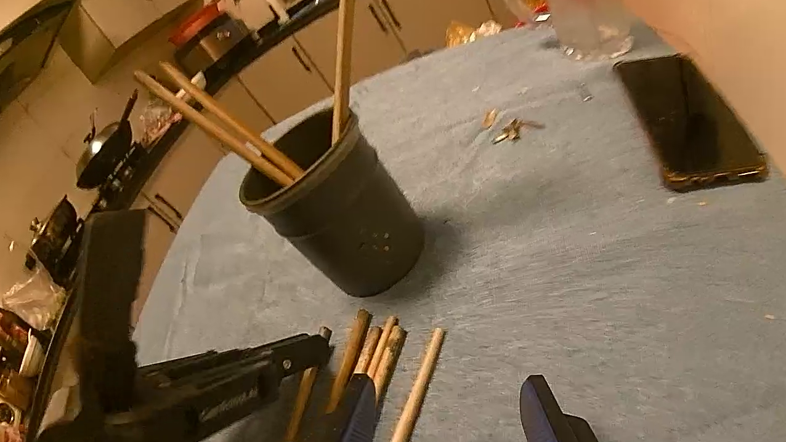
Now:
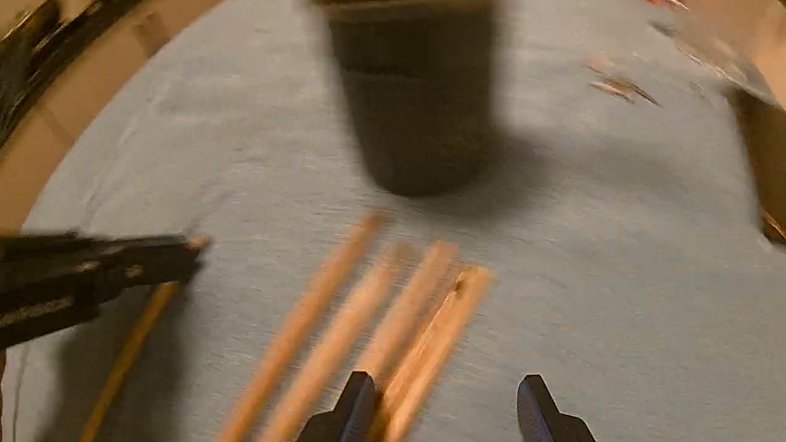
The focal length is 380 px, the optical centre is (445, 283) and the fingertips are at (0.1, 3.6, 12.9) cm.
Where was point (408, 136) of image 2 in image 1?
[348, 261]
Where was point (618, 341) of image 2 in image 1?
[542, 343]
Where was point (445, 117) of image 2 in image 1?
[366, 236]
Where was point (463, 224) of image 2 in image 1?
[412, 300]
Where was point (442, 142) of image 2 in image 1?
[375, 251]
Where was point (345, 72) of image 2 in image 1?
[293, 240]
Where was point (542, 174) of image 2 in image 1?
[459, 238]
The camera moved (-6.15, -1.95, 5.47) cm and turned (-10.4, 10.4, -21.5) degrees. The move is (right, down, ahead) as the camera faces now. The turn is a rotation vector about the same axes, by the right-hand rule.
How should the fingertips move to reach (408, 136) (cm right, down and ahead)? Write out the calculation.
Match in image 1: (348, 261)
Lens distortion: small
Without the rotation = (348, 261) rotated by (10.4, -10.4, 21.5) degrees = (297, 136)
Disparity in x = 297 − 408 = -111 px
Pixels from centre = 297 − 445 = -148 px
Depth = (focal length × move right − pixels from centre × move ahead) ÷ disparity = (380 × (-6.15) − (-148) × 5.47) ÷ (-111) = (-2337 − (-809.56)) ÷ (-111) = -1527.44 ÷ (-111) = 13.8 cm
Right of the camera ≈ -1.4 cm
Down from the camera ≈ -5.7 cm
Offset = (right, down, depth) − fingertips = (-1.4, -5.7, 13.8) − (0.1, 3.6, 12.9) = (-1.5, -9.3, 0.9) cm
Between the fingers? no
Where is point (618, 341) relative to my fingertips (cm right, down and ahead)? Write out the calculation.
Match in image 1: (542, 343)
Lens distortion: too large to triangulate
Estimated depth ≈ 13.6 cm
Right of the camera ≈ 6.7 cm
Down from the camera ≈ 2.2 cm
Offset = (right, down, depth) − fingertips = (6.7, 2.2, 13.6) − (0.1, 3.6, 12.9) = (6.6, -1.4, 0.7) cm
Between the fingers? no
